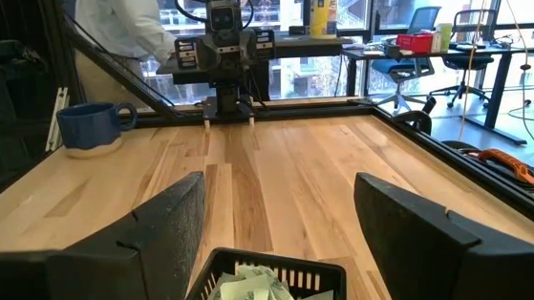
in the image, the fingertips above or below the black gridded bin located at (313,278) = Above.
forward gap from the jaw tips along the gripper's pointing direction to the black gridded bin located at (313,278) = 99 mm.
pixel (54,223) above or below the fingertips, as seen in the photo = Below.
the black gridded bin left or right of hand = Right.
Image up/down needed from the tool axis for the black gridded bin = Down.
